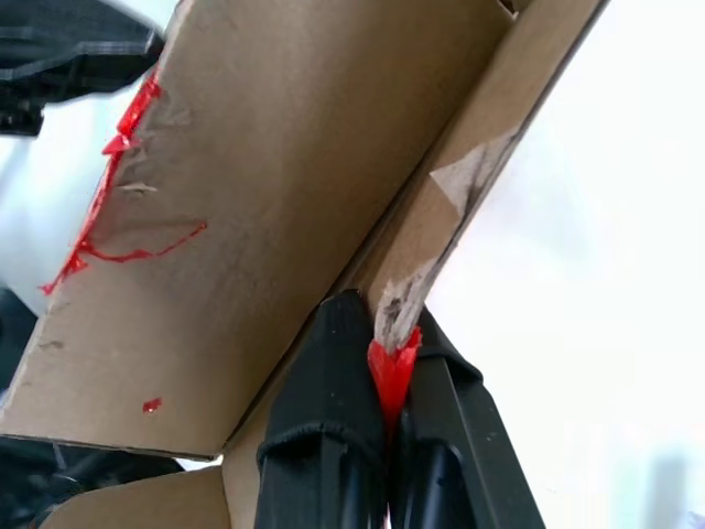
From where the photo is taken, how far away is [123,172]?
0.071m

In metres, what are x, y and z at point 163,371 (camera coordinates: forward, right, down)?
(0.107, -0.045, 0.027)

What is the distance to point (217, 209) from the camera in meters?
0.090

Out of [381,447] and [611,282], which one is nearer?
[381,447]

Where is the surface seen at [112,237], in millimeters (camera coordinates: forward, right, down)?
(78, -43, -5)

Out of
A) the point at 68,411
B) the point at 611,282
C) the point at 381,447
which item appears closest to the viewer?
the point at 381,447

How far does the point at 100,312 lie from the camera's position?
0.088 metres

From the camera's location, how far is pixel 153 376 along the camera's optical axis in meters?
0.105

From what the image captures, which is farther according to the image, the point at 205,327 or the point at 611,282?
the point at 611,282

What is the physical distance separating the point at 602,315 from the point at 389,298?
13.3 centimetres

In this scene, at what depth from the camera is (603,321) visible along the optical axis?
0.539ft

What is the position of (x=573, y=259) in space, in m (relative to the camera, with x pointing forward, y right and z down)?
(0.169, 0.089, -0.002)

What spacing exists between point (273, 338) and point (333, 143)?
55 millimetres

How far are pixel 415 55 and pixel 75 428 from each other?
0.116 meters

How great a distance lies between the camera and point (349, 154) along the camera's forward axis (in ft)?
0.334

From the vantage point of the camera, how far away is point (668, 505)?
0.154 metres

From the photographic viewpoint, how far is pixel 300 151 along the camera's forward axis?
9.3cm

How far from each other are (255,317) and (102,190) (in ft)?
0.170

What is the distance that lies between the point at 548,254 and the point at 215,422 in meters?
0.137

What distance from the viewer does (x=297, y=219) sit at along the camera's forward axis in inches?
4.11

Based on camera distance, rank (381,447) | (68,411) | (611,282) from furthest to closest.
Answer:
(611,282) → (68,411) → (381,447)

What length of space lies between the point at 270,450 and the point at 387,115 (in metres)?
0.076

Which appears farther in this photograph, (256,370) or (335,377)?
(256,370)
